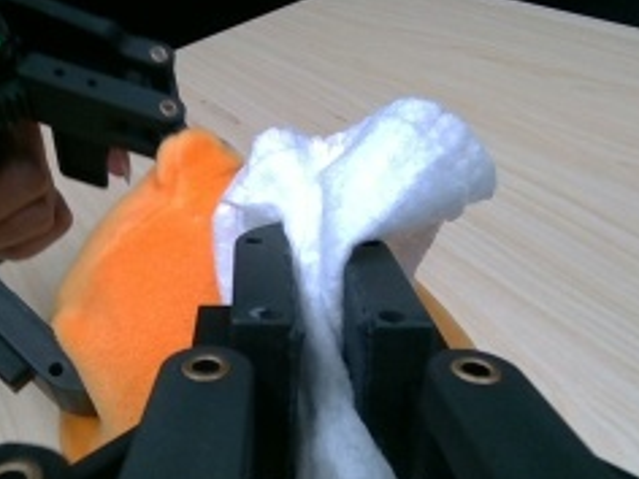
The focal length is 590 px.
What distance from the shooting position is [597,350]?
272 millimetres

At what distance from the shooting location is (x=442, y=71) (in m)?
0.481

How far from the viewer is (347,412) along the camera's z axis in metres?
0.083

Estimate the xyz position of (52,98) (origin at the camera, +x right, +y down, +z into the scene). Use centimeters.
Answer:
(-7.6, -4.1, 16.0)

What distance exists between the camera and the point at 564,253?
12.54 inches

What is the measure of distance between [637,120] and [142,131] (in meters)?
0.352

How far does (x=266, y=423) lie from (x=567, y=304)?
9.74 inches

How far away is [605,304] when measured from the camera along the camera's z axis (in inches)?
11.46

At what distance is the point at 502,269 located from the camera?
12.30 inches

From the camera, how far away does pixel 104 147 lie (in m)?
0.197

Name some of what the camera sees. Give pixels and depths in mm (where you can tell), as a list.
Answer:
- white wipe (383, 171): 92 mm
- orange plush toy (139, 277)

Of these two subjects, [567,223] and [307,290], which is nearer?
[307,290]

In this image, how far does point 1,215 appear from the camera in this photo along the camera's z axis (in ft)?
0.606

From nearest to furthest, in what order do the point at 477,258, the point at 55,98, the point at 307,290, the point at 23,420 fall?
the point at 307,290 < the point at 55,98 < the point at 23,420 < the point at 477,258

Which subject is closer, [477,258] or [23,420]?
[23,420]

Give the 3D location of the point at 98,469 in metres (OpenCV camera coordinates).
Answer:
(-0.024, 0.025, 0.062)

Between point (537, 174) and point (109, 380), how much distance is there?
0.325 m

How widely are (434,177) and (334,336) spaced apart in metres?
0.029
